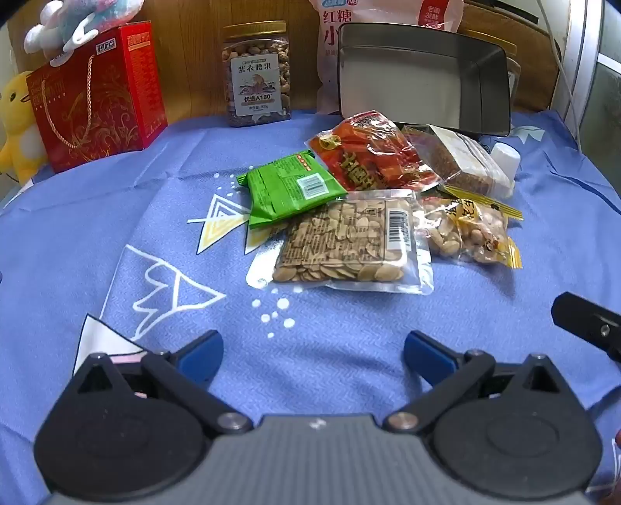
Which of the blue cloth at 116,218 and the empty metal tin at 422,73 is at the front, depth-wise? The blue cloth.
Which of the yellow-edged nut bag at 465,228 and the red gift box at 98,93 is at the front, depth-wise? The yellow-edged nut bag.
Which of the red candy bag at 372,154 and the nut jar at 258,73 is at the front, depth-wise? The red candy bag.
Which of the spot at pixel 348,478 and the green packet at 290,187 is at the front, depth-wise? The spot at pixel 348,478.
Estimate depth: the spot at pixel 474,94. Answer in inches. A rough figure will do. 11in.
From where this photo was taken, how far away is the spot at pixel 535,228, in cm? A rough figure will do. 20cm.
